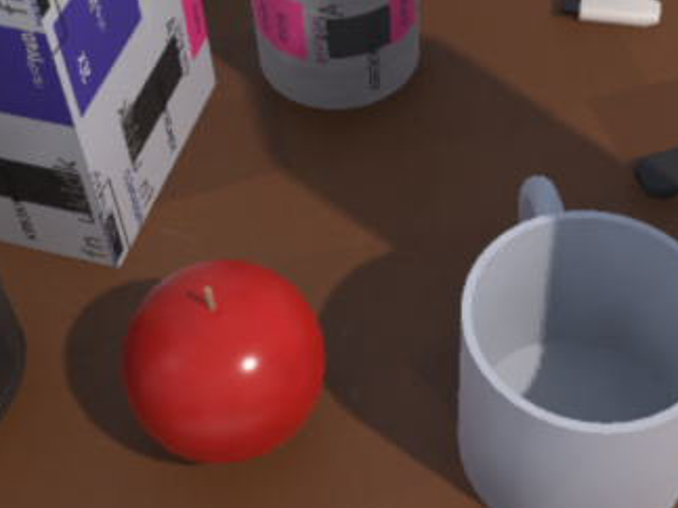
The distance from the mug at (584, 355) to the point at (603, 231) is 6.7 centimeters.
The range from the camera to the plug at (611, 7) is 57.0 centimeters.
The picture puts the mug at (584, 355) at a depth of 46.5 centimeters.
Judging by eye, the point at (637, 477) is 38.9 centimeters from the camera.
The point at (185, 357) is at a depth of 40.8 centimeters.
